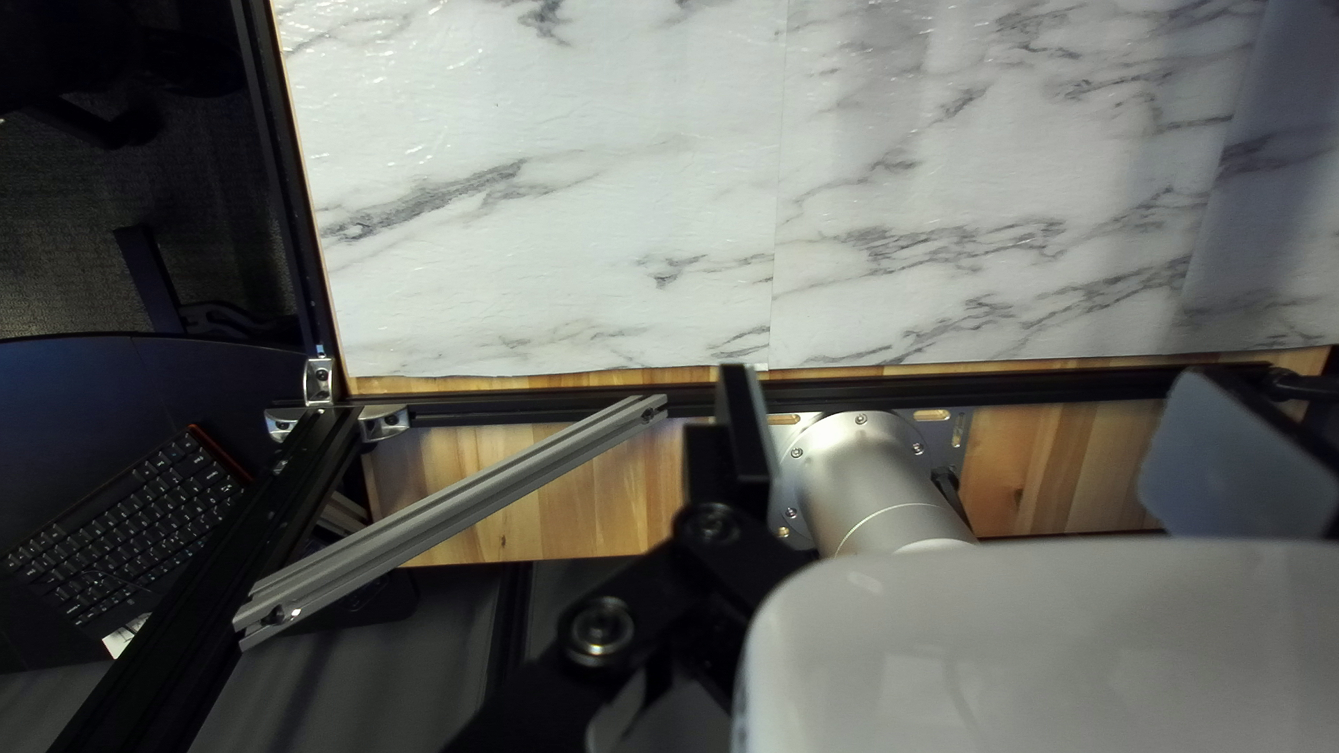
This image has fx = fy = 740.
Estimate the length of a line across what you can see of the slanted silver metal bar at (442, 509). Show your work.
Real size ≈ 28.6 cm
Edges: (234, 625), (647, 396)
Size in pixels = √((647 - 234)² + (625 - 396)²) = 472 px
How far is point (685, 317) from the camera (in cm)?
52.7
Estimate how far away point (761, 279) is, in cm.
51.9
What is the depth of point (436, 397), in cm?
53.8
